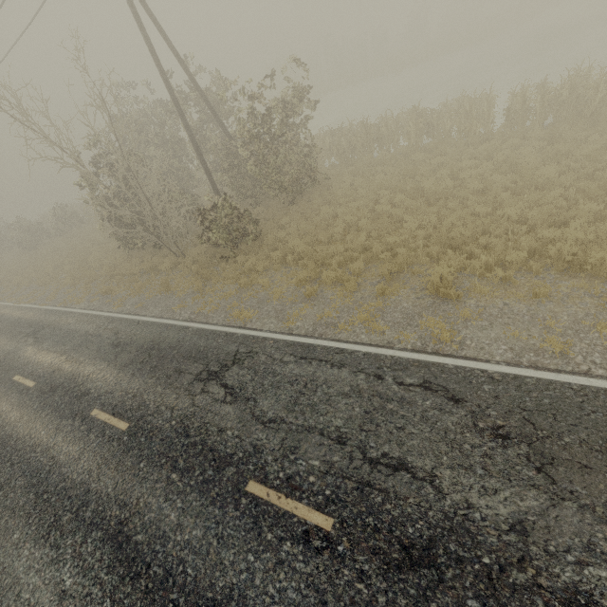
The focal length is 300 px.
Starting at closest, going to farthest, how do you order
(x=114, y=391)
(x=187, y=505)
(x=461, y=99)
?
(x=187, y=505) < (x=114, y=391) < (x=461, y=99)

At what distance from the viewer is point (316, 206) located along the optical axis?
1441 cm

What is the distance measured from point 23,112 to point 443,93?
26.8m

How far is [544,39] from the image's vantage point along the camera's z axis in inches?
1026

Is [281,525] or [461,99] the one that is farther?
[461,99]

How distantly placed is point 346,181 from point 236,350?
10478mm

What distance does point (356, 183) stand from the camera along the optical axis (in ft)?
48.7

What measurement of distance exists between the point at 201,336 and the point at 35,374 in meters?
7.01

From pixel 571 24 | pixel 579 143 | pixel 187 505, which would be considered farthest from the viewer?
pixel 571 24

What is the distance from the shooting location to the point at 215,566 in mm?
4957

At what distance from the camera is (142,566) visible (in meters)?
5.33

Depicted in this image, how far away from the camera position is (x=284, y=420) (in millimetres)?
6527

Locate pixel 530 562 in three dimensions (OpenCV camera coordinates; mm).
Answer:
(2896, 3307, 3869)

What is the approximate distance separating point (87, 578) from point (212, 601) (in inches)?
107

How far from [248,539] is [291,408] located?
2.39 m

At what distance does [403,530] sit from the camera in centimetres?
451

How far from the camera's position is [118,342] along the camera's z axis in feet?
36.7

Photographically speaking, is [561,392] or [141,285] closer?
[561,392]

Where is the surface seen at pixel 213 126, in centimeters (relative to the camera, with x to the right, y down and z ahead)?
(-555, -1096, 1880)

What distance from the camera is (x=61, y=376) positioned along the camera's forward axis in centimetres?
1066

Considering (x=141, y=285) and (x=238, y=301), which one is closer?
(x=238, y=301)

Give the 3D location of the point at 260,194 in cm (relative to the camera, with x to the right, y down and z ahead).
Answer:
(-234, -590, 1648)
